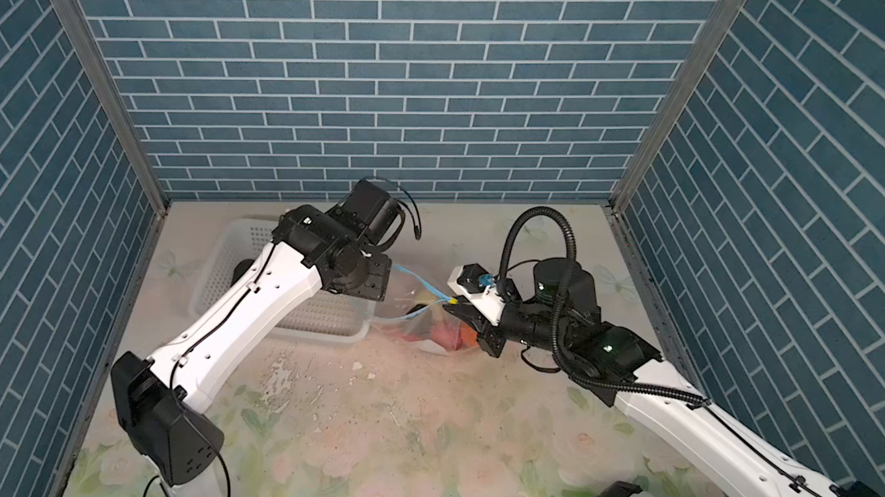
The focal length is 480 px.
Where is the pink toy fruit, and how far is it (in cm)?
(449, 332), 79.1 cm
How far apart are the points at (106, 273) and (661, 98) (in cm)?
125.9
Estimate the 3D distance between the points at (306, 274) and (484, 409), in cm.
56.0
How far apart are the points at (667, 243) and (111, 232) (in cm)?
124.0
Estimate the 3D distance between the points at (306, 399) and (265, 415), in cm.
8.1
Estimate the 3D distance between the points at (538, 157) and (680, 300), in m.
0.44
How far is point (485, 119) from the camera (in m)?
1.07
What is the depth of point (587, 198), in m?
1.28
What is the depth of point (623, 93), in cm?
102.9
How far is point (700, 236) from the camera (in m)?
0.98
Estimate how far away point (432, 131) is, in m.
1.10
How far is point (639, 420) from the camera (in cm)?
53.0
